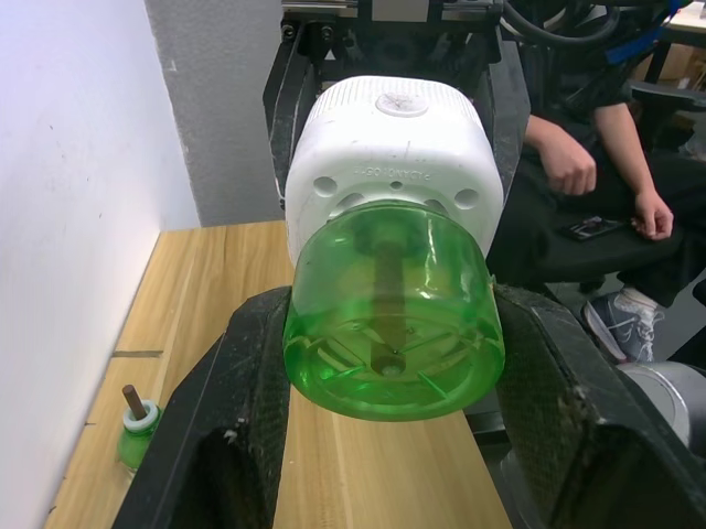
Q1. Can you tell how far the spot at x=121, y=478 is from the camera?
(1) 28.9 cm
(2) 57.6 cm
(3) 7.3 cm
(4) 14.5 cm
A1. 1

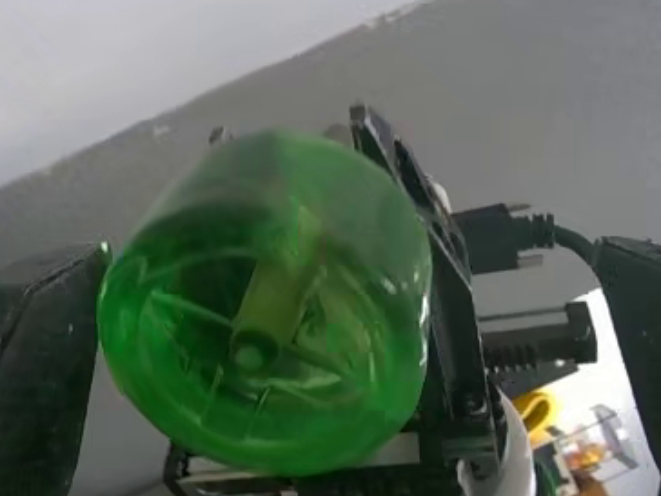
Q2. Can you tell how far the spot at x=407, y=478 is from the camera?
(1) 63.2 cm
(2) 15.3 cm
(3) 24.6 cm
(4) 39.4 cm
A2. 2

